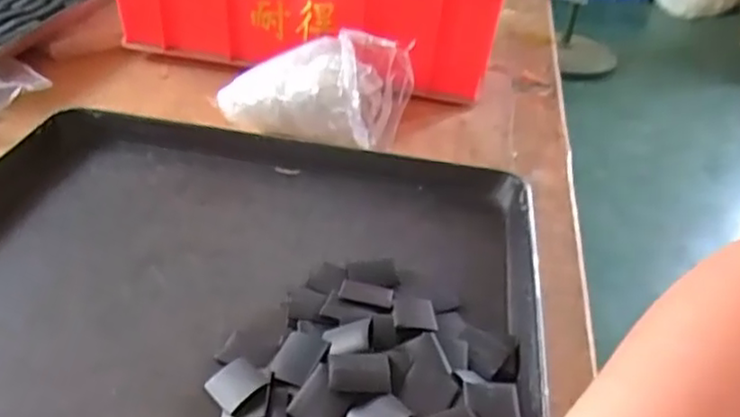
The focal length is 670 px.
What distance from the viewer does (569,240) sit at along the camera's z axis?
1.747ft

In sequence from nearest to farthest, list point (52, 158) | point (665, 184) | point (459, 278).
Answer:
point (459, 278) < point (52, 158) < point (665, 184)

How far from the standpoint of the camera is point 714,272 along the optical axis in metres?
0.33

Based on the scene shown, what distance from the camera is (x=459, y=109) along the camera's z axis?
658 mm

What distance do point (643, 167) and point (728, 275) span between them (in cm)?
198.5

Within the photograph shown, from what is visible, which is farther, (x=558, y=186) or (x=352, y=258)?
(x=558, y=186)

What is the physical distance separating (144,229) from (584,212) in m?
1.61

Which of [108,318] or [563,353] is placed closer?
[108,318]

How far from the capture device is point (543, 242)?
0.53 meters

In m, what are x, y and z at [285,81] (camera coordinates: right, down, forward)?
(-0.070, -0.105, 0.548)

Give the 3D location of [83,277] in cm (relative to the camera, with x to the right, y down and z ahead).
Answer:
(-18.3, 4.4, 42.4)

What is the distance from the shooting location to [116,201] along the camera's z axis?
49.3cm

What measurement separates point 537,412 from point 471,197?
213 millimetres

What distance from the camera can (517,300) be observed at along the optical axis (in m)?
0.43

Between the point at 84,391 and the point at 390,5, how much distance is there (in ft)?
1.42

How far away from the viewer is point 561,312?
0.47 meters

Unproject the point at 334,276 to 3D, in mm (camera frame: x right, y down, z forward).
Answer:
(-24, 45, 443)

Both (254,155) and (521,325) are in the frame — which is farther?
(254,155)

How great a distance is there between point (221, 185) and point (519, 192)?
22.9cm

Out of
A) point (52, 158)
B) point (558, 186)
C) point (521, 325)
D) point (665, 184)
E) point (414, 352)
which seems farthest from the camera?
point (665, 184)

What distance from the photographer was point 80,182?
50.8cm

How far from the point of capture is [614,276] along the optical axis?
1.73 metres

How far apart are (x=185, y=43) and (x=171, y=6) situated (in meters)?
0.04
